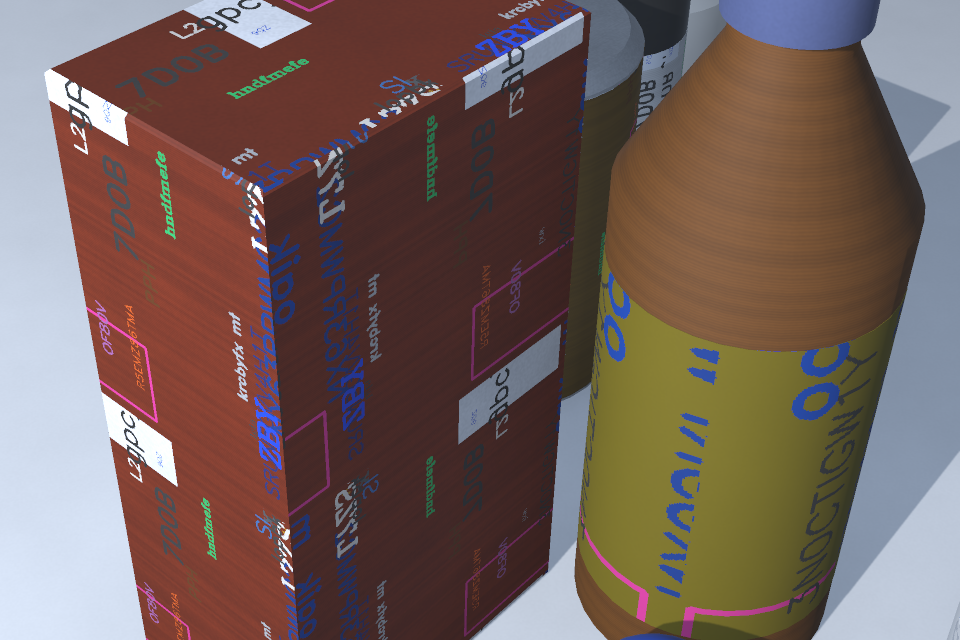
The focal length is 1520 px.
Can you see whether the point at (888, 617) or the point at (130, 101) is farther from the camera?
The point at (888, 617).
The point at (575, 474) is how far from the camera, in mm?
425 mm.
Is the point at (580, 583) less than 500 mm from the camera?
Yes.
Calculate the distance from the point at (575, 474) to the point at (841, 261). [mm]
148 mm.
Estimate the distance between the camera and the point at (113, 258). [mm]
287 mm.
